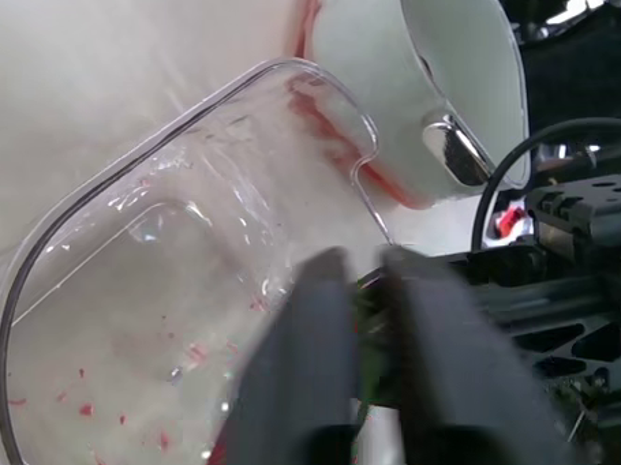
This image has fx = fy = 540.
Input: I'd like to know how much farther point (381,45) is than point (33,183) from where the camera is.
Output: Point (381,45) sits 3.1 in further back.
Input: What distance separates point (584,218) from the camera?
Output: That's 4.9 in.
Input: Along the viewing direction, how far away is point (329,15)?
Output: 10.4 in, roughly.
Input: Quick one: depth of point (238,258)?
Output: Close to 9.0 in.
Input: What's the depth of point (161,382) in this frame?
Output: 7.3 in, roughly.
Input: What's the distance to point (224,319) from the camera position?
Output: That's 8.5 in.
